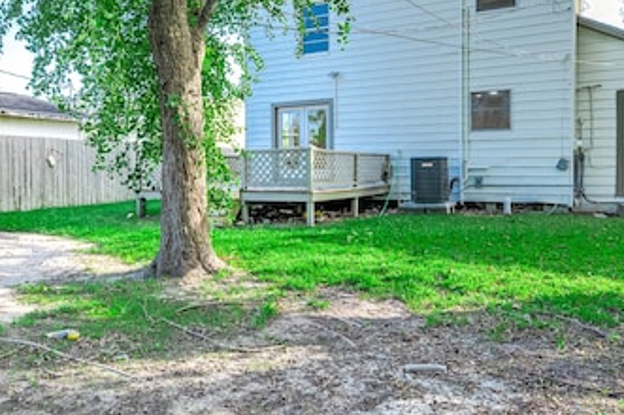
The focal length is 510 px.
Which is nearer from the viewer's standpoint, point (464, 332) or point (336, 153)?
point (464, 332)

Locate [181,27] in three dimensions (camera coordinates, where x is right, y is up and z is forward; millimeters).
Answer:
(-1273, 1763, 4807)

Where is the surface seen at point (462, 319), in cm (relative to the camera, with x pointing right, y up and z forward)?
(113, -83, 396)

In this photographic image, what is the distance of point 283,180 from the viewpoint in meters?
10.1

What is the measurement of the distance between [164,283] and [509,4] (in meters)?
9.36

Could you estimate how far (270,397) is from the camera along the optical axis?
269 cm

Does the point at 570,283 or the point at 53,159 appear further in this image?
the point at 53,159

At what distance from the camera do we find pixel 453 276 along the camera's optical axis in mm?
5194

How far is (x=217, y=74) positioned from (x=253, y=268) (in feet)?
7.80

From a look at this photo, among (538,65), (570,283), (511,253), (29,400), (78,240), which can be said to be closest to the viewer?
(29,400)

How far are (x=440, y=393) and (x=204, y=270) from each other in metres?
3.10

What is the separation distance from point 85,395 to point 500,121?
10.1 meters

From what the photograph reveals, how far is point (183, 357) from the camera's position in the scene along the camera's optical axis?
3221mm

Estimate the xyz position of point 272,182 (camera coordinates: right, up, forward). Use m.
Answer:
(-0.81, 0.54, 10.25)

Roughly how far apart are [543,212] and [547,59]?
10.2 feet

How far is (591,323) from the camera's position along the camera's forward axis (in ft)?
12.6

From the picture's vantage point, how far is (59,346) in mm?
3398

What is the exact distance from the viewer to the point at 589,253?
629 centimetres

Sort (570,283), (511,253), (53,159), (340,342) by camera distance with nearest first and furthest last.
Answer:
(340,342), (570,283), (511,253), (53,159)

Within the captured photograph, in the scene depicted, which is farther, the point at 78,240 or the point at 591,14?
the point at 591,14

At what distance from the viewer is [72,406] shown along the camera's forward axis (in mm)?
2577

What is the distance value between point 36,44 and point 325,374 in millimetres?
3799

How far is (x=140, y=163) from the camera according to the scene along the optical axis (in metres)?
5.86
